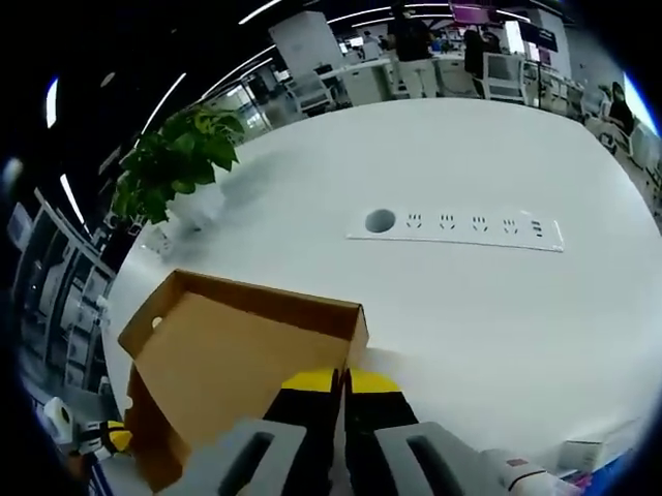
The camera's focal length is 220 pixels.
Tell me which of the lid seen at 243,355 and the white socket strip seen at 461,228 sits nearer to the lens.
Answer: Between the lid seen at 243,355 and the white socket strip seen at 461,228, the one that comes first in depth is the lid.
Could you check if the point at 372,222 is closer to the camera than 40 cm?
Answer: Yes.
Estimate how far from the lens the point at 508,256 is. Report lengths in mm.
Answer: The range from the camera to the point at 508,256 is 193 mm.
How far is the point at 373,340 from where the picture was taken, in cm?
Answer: The estimated depth of the point at 373,340 from the camera is 20.2 cm.
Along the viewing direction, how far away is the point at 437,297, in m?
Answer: In this image, the depth of the point at 437,297 is roughly 0.203 m.
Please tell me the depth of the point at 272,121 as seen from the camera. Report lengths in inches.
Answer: The z-distance from the camera to the point at 272,121 is 152.5 in.
